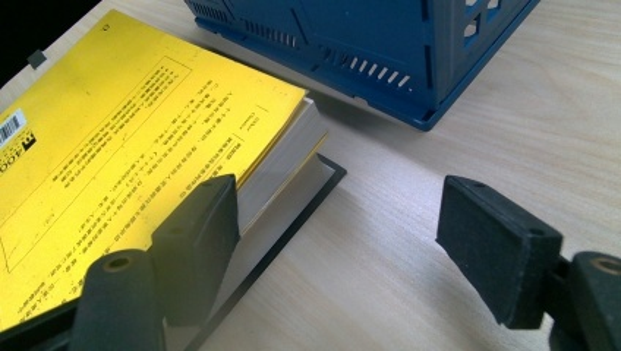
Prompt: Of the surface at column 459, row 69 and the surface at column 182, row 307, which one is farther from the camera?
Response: the surface at column 459, row 69

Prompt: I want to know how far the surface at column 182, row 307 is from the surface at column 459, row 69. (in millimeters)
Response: 148 millimeters

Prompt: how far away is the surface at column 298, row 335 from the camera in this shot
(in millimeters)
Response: 133 millimeters

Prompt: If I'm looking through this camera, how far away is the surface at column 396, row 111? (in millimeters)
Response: 163 millimeters

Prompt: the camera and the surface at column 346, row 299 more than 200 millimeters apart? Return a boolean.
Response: false

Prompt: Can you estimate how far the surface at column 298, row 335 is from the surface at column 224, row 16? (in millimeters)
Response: 230 millimeters

